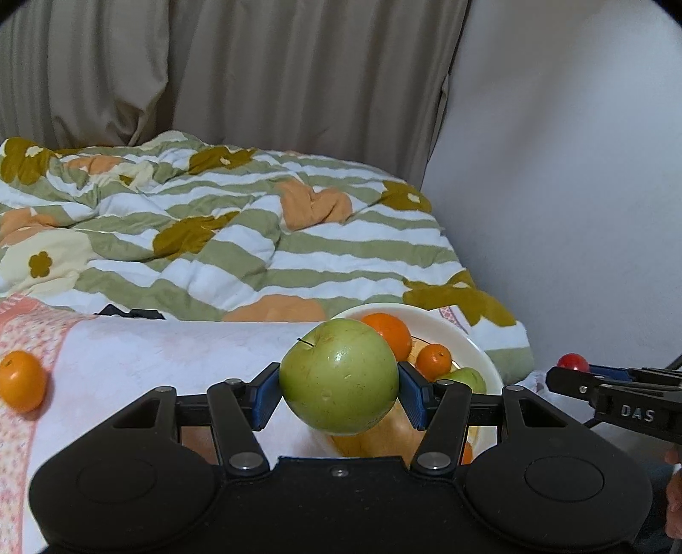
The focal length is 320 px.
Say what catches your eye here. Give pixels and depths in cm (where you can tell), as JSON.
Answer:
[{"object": "cream bowl", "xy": [478, 354], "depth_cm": 31.4}, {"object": "green apple", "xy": [340, 376], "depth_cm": 12.0}, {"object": "loose orange", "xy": [21, 380]}]

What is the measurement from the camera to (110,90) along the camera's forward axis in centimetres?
77.7

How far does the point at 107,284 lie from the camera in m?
0.52

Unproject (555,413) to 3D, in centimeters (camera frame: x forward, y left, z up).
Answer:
(7.6, -6.5, -3.5)

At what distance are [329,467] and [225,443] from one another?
0.03 meters

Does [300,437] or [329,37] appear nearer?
[300,437]

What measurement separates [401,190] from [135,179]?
34.70 inches

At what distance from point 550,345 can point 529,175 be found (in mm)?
461

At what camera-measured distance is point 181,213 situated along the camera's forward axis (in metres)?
0.72

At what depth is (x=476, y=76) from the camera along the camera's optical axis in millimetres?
857

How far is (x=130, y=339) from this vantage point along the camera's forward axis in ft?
0.87

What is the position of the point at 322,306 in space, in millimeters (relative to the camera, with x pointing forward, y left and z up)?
(554, 32, -16)

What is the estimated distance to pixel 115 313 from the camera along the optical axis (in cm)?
43.3

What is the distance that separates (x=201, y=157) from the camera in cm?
93.0

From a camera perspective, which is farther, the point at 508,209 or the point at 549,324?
the point at 508,209

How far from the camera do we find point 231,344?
296 millimetres

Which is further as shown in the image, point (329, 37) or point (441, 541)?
point (329, 37)

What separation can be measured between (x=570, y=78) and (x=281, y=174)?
2.953 feet
